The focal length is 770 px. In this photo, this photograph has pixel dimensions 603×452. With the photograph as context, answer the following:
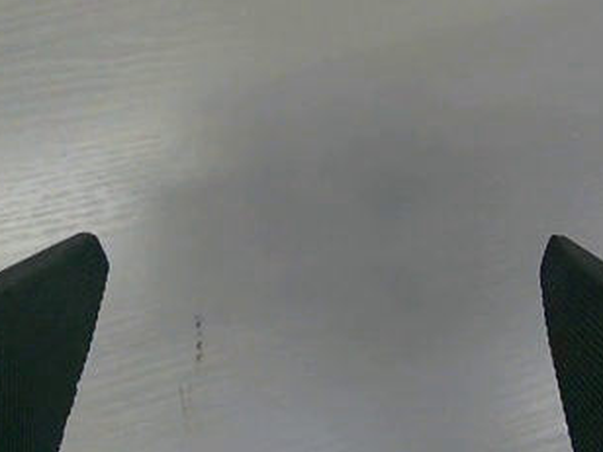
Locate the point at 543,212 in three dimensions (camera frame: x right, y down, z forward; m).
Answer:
(0.108, -0.006, 0.339)

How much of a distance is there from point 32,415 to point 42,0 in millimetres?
231

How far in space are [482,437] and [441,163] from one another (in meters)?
0.123

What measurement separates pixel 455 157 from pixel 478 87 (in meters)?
0.033

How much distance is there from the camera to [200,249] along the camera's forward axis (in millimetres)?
325

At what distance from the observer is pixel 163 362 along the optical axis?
32.7 cm

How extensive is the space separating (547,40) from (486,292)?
11.6 cm

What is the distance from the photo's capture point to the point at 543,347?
344mm

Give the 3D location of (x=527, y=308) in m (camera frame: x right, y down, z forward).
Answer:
(0.101, 0.037, 0.342)

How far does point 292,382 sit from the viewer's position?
1.094ft

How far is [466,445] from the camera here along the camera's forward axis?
0.344 m

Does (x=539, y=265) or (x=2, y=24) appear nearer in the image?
(x=2, y=24)

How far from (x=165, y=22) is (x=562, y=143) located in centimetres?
18.1

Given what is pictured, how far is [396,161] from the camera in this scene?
33.0 centimetres

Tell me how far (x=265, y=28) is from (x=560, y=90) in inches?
5.29

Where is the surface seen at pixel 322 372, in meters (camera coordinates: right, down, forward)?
(0.009, 0.062, 0.334)

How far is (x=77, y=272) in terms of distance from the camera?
0.139 metres

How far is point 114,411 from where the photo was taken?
0.327 m

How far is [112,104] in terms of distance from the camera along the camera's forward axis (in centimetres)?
31.6
